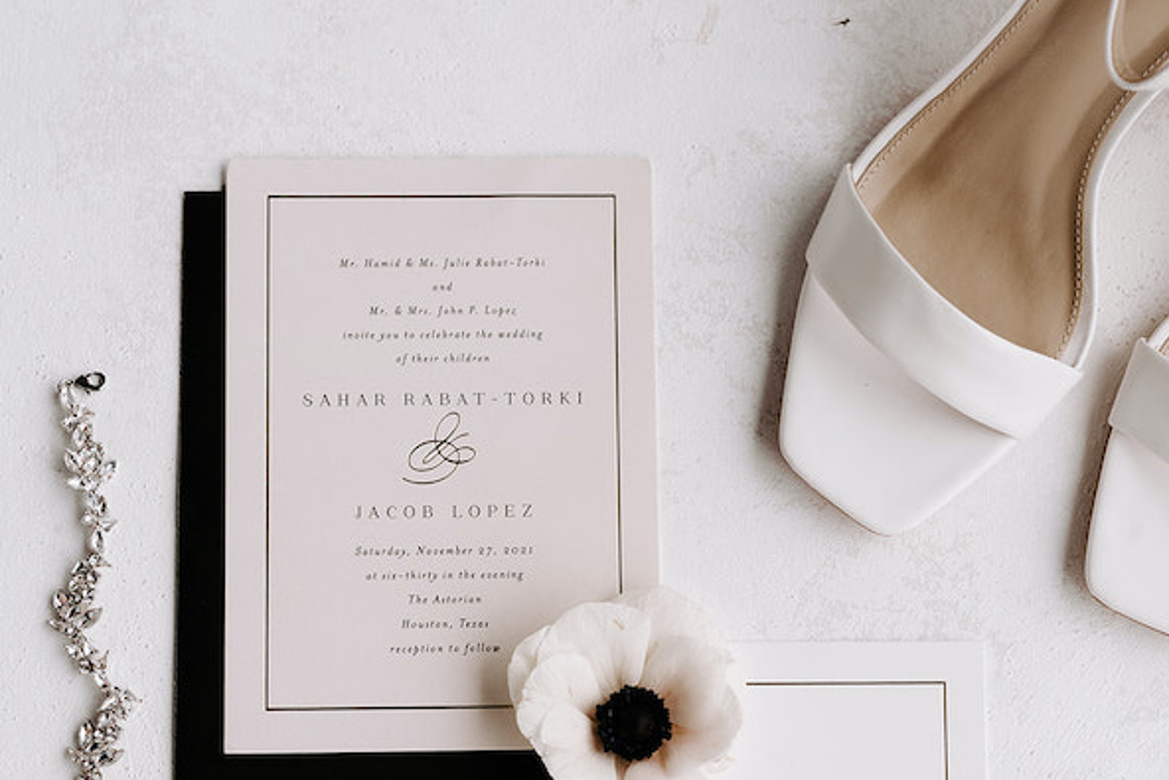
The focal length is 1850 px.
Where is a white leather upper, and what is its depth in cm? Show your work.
Pixel: (929, 324)
Edges: (816, 228), (1039, 421)
Size in the image = sqrt((1039 - 816)^2 + (421 - 228)^2) = 295 px
True size: about 8.6 cm
Depth = focal length * true size / size in the image = 1850 * 8.6 / 295 = 53.9 cm
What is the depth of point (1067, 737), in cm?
55.4
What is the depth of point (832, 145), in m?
0.564
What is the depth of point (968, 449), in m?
0.545
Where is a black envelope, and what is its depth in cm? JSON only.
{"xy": [204, 613], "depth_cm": 54.8}
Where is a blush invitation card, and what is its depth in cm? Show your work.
Pixel: (427, 433)
Edges: (356, 747), (492, 160)
Size in the image = sqrt((492 - 356)^2 + (747 - 160)^2) = 603 px
True size: about 18.0 cm
Depth = focal length * true size / size in the image = 1850 * 18.0 / 603 = 55.2 cm
